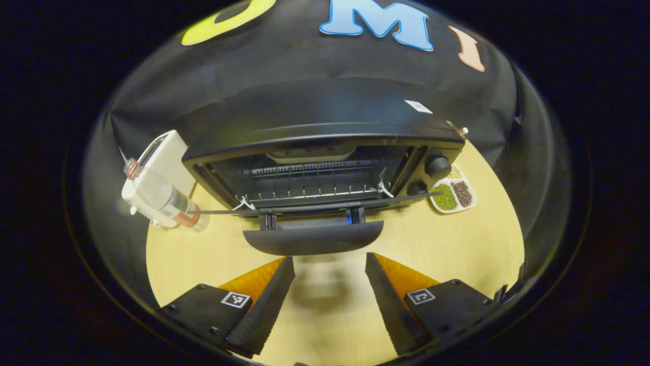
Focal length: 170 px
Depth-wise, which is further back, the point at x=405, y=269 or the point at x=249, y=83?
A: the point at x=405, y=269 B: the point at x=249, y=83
B
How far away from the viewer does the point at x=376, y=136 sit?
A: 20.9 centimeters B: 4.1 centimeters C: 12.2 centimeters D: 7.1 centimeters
C
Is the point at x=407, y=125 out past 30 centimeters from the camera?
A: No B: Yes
A
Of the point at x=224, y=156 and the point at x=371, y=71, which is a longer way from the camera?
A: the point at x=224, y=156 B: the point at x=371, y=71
B
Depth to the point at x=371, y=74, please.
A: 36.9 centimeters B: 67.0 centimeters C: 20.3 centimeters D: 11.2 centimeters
A
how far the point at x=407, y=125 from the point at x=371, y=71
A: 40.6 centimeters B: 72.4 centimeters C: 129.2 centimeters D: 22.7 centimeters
A
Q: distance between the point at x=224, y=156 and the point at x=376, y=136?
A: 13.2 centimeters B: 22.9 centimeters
A
